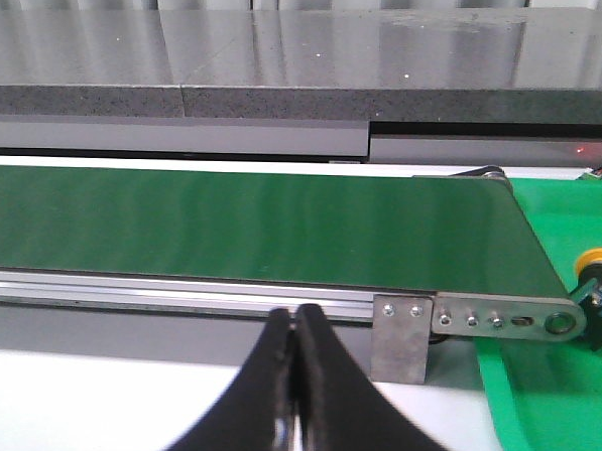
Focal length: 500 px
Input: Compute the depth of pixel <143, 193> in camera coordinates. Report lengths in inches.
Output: 15.7 in
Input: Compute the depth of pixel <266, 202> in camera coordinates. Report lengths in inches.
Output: 15.1 in
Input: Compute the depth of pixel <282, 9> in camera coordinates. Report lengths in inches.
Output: 43.1 in
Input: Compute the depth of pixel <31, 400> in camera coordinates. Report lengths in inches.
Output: 12.4 in
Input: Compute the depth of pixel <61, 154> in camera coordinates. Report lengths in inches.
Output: 24.9 in
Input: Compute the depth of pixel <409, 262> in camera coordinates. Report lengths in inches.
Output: 12.4 in
